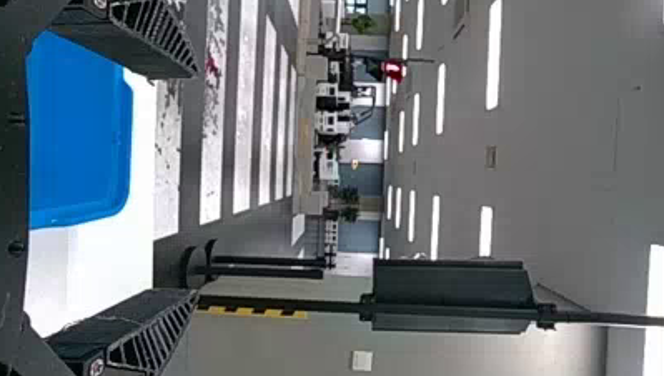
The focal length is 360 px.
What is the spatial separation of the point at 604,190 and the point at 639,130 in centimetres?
43.8

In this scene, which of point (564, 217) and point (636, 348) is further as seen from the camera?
point (564, 217)

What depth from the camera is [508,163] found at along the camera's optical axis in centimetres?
370.3

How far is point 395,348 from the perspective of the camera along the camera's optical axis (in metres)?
2.272

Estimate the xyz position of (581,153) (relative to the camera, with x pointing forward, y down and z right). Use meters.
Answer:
(2.546, -0.244, 1.780)

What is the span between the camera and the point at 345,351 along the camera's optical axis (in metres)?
2.294

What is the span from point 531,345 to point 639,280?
0.702 m

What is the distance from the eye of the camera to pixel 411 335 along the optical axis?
2262mm

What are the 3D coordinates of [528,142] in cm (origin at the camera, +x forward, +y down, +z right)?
(330.7, -42.5, 181.4)

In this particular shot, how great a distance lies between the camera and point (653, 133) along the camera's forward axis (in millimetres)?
1950

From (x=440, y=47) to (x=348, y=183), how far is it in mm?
6362

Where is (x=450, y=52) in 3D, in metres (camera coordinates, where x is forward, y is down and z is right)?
(5.855, -2.230, 1.936)

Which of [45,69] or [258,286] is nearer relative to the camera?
[45,69]

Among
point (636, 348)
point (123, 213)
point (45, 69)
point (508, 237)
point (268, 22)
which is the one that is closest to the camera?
point (45, 69)

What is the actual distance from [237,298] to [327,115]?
7.465 meters

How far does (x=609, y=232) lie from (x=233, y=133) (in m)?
2.854

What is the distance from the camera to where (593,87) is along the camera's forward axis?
2445mm

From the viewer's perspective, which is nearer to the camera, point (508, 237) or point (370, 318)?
point (370, 318)

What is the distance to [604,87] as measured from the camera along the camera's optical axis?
2337mm

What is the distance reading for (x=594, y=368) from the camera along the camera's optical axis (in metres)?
2.198

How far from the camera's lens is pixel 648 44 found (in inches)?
79.02

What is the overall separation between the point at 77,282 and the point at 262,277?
6.718ft

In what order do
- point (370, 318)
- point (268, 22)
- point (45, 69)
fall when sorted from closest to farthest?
point (45, 69)
point (370, 318)
point (268, 22)
